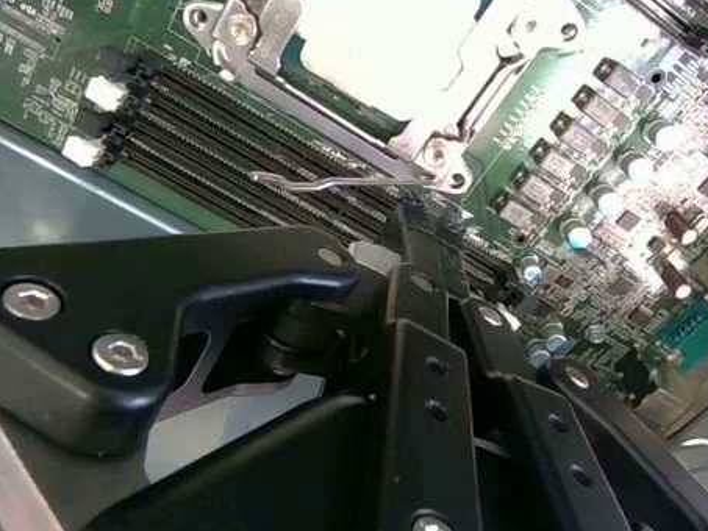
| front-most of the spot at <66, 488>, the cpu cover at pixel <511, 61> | spot at <66, 488> |
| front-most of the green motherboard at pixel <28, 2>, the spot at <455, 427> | spot at <455, 427> |
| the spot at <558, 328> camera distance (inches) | 9.0 |
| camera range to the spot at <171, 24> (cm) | 18.6 |
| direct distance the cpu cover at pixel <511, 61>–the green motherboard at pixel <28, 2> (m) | 0.143 |
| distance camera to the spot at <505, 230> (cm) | 21.5 |
